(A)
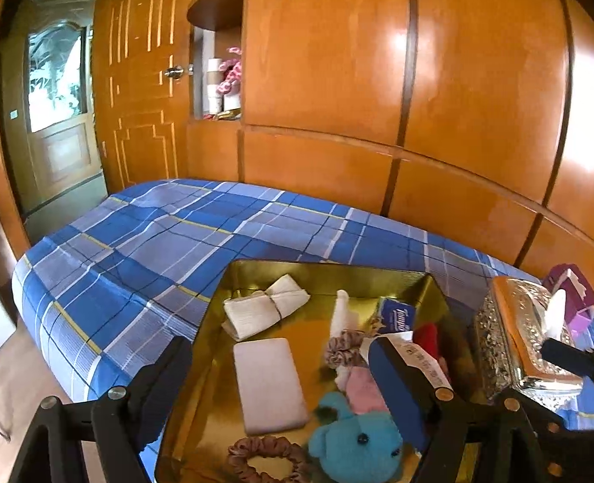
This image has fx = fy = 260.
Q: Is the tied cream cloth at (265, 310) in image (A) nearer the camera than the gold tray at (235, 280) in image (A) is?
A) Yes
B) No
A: A
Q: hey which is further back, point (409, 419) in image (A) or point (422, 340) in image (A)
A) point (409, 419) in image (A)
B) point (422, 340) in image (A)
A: B
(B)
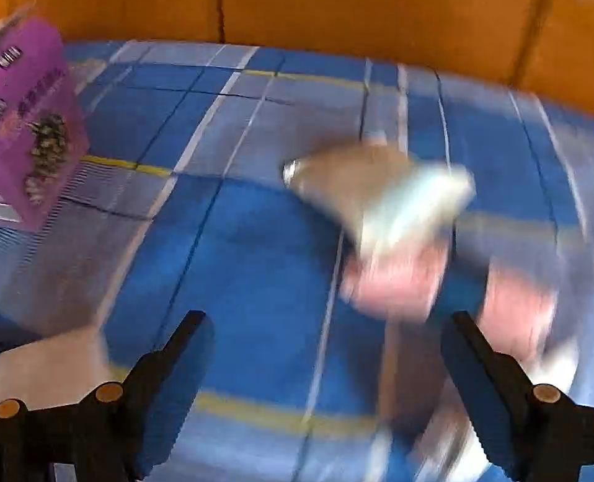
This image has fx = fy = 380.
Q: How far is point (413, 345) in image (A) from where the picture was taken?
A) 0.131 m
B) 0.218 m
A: B
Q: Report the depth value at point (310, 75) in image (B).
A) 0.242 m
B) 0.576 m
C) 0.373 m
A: C
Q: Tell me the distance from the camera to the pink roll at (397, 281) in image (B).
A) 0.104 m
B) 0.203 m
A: B
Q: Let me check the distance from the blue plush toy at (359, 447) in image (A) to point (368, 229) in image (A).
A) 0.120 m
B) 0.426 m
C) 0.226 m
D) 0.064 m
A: B
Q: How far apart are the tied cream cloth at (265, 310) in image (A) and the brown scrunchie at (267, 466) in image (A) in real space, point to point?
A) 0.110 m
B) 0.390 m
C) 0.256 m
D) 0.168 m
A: D
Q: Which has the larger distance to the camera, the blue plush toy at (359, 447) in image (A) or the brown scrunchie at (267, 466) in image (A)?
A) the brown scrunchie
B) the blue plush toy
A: A
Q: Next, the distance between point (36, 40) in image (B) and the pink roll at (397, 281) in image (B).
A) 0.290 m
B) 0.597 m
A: A
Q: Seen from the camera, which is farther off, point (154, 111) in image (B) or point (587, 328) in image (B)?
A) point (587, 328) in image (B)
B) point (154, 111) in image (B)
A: B
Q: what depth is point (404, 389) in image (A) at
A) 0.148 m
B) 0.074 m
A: B
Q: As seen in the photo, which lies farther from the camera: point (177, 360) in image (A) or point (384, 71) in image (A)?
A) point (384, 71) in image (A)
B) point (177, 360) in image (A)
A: A
